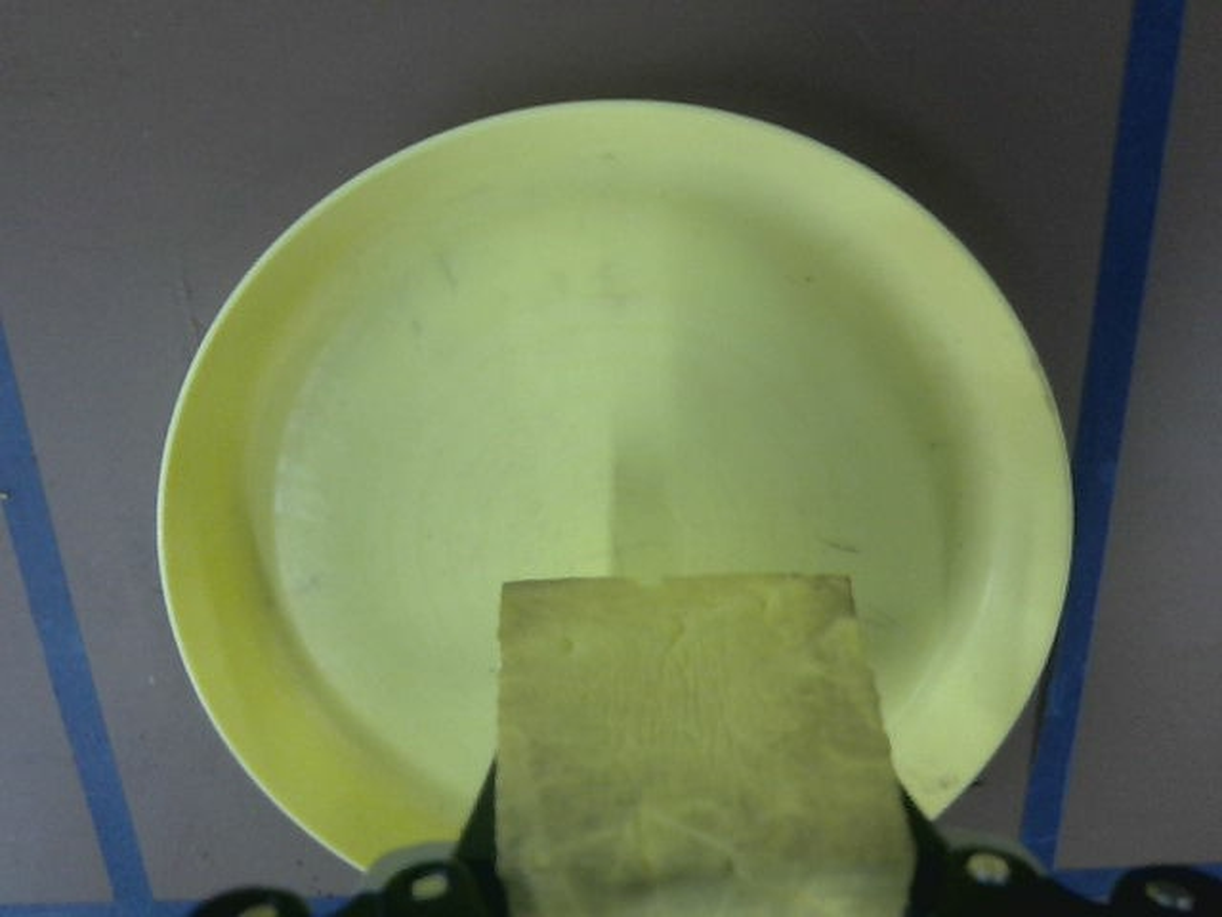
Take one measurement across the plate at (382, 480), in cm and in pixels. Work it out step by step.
Physical span ~ 18.1 cm
Edges: (159, 515), (1060, 430)
Apparent span = sqrt((1060 - 159)**2 + (515 - 430)**2) = 905 px
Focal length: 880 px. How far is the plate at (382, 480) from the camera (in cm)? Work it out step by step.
Depth = focal length * physical span / apparent span = 880 * 18.1 / 905 = 17.6 cm
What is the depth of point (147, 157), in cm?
17.2
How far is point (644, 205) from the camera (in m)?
0.172
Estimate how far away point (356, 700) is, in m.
0.204
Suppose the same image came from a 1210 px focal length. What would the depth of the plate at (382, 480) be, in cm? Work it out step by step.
Depth = focal length * physical span / apparent span = 1210 * 18.1 / 905 = 24.2 cm
